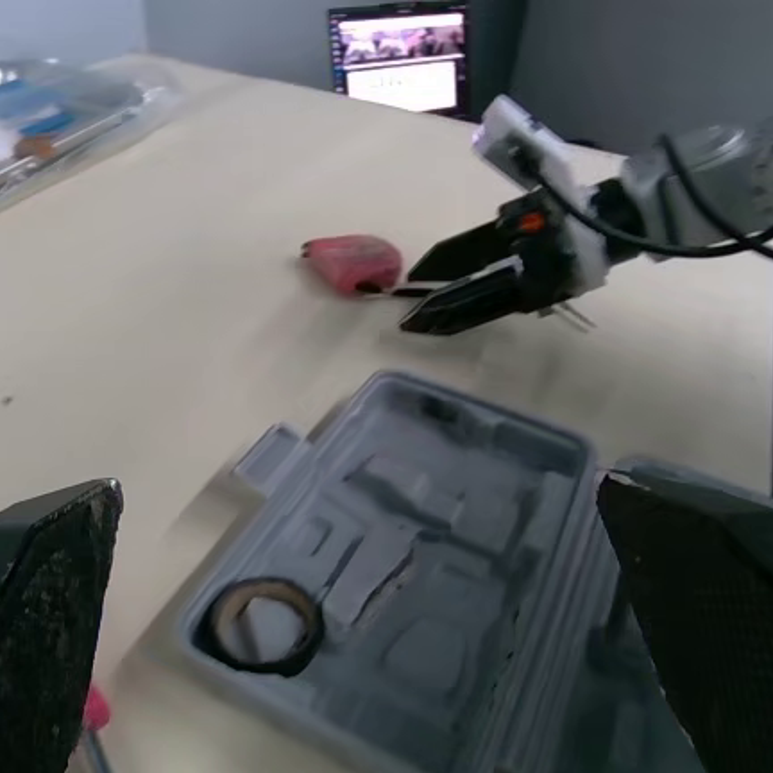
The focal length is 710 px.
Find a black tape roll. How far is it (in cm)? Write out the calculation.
Pixel: (228, 607)
Endpoints: (204, 616), (323, 633)
Span in the image = √((323 − 204)² + (633 − 616)²) = 120 px
Actual span ≈ 4.4 cm
Depth = focal length × actual span ÷ span in the image = 710 × 4.4 ÷ 120 = 26.0 cm
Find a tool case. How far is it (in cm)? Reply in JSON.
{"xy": [433, 519], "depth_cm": 30.7}
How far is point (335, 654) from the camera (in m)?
0.255
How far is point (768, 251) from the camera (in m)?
0.353
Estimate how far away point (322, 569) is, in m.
0.282
